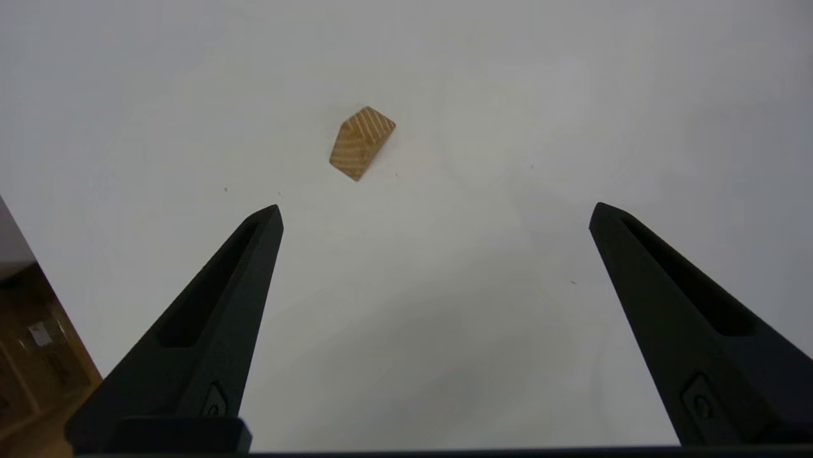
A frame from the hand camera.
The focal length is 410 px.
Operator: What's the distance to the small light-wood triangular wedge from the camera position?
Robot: Close to 261 millimeters.
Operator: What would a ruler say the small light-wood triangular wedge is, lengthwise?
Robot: It's 48 millimeters long.
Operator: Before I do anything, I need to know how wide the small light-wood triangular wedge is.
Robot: 29 millimeters
